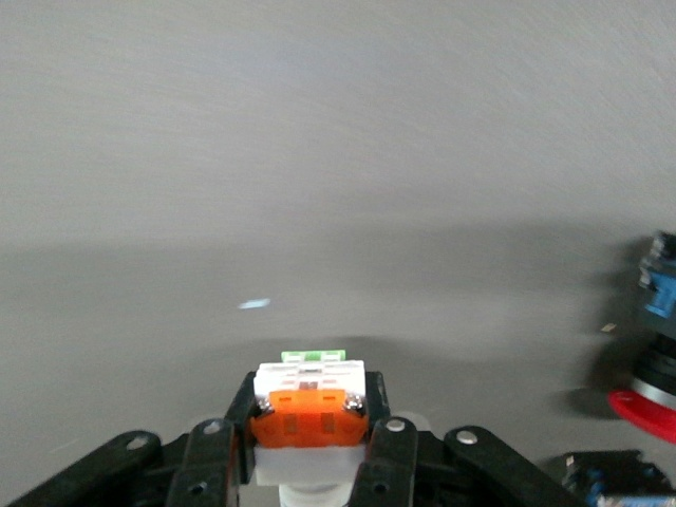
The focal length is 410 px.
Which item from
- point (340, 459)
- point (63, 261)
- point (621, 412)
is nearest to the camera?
point (340, 459)

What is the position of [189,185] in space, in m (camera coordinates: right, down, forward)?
(-0.067, -0.032, 0.180)

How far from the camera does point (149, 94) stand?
0.567ft

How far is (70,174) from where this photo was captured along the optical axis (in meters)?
0.183

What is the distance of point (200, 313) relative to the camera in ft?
0.634

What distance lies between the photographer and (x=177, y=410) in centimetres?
20.6

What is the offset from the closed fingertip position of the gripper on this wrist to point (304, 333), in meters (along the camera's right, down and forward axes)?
(-0.007, -0.027, 0.027)

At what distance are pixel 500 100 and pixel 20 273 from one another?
0.232m

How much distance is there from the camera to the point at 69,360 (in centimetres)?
20.5

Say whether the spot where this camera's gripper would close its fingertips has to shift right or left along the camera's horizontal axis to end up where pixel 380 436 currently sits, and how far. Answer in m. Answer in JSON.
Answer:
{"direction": "right", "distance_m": 0.021}

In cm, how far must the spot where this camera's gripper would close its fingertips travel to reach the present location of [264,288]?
5.9

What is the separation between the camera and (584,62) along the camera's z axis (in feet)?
0.517

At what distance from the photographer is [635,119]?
160 mm

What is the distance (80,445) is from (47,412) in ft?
0.081

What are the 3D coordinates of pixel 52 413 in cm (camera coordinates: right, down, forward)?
(-15.1, 8.1, 21.3)

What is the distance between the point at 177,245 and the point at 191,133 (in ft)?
0.165

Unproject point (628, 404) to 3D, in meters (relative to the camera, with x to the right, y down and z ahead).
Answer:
(0.116, 0.059, 0.163)

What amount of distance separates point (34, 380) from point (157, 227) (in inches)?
4.33

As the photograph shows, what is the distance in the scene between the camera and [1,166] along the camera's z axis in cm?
18.5

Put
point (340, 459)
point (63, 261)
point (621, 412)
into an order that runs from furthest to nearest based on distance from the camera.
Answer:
point (63, 261)
point (621, 412)
point (340, 459)

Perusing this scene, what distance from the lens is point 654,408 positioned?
0.515 ft

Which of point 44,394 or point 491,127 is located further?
point 44,394

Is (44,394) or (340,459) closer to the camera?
(340,459)

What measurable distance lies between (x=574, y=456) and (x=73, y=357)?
0.813 ft

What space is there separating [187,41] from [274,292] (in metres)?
0.112

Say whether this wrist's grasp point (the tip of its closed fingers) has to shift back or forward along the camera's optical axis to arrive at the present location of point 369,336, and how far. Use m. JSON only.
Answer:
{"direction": "forward", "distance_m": 0.025}
